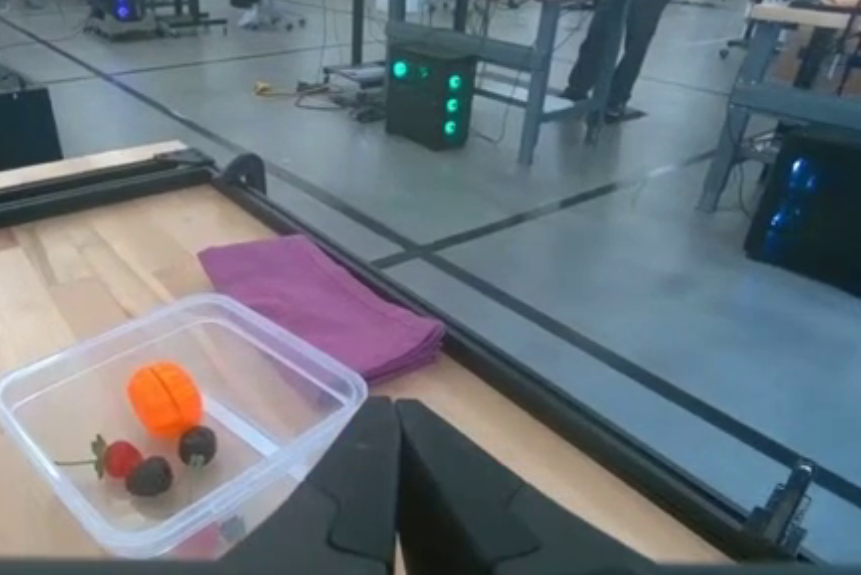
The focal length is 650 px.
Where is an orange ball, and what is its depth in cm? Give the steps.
Position in the image: (164, 394)
Edge pixels: (147, 365), (180, 431)
Apparent size = √((180 − 147)² + (431 − 365)²) = 74 px
Real size ≈ 4.9 cm
Depth = focal length × real size ÷ apparent size = 650 × 4.9 ÷ 74 = 43.0 cm
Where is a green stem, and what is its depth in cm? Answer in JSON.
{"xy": [98, 456], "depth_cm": 39.7}
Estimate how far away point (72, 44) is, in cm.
544.7
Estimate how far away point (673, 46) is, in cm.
527.2
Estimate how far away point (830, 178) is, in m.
2.353
